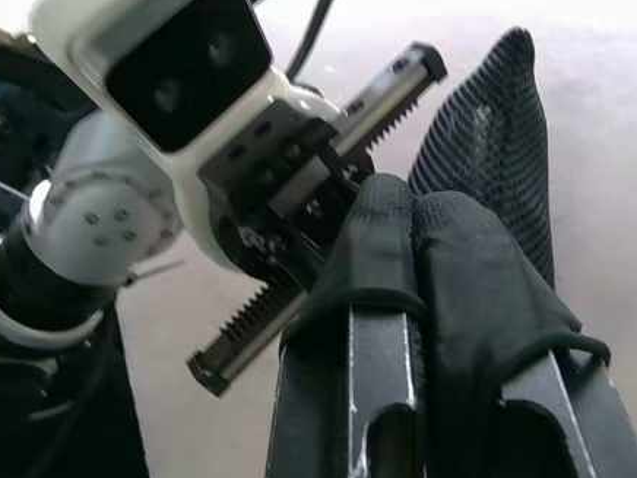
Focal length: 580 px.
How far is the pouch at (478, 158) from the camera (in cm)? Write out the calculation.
Physical size ≈ 4.8 cm
Opposite edges: (414, 162), (547, 155)
Apparent size = sqrt((547 - 414)^2 + (162 - 155)^2) = 133 px
Distance from the camera = focal length * physical size / apparent size = 580 * 4.8 / 133 = 20.9 cm
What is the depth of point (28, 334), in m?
0.257
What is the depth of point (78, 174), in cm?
22.5
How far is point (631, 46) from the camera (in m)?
0.278
